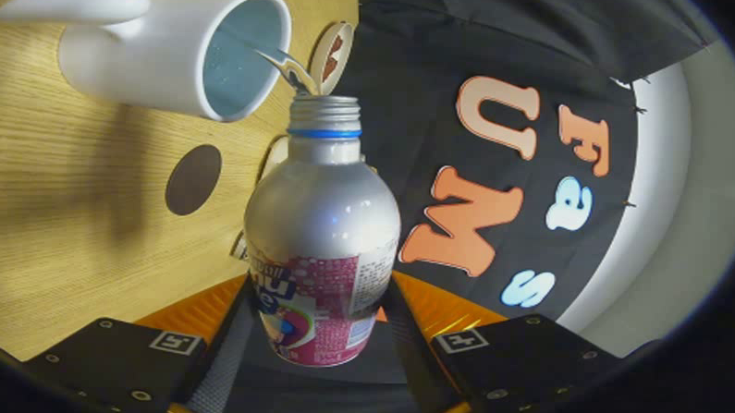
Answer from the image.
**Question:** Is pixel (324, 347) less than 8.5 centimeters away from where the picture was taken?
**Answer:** no

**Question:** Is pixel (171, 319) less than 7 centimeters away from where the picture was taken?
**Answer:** no

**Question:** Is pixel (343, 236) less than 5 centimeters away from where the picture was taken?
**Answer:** no

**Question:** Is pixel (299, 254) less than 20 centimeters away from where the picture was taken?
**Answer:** yes

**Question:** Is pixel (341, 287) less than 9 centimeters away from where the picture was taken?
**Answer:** no

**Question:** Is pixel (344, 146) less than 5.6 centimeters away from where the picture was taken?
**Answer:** no

